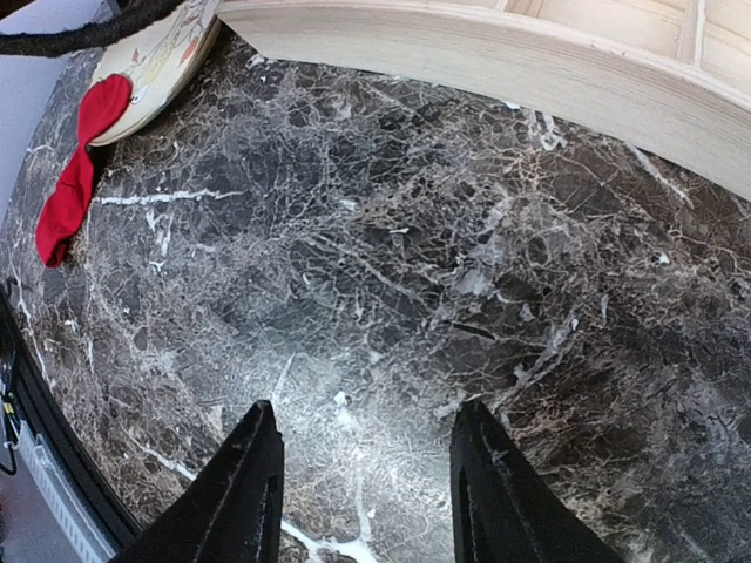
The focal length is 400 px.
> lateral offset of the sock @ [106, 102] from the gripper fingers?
23.7 centimeters left
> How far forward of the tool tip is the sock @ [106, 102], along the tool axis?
~27.4 centimeters
